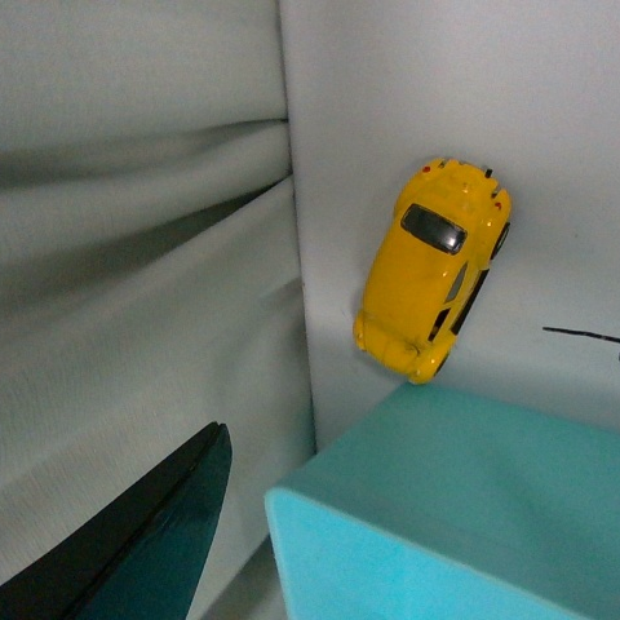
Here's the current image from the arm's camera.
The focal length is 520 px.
Q: Is the toy positioned to the left or right of the gripper in this frame?
A: Right
Q: From the fingertips, how far forward (along the gripper axis) is the toy in cm? No need to be exact. Don't use digits.
A: Eleven centimetres
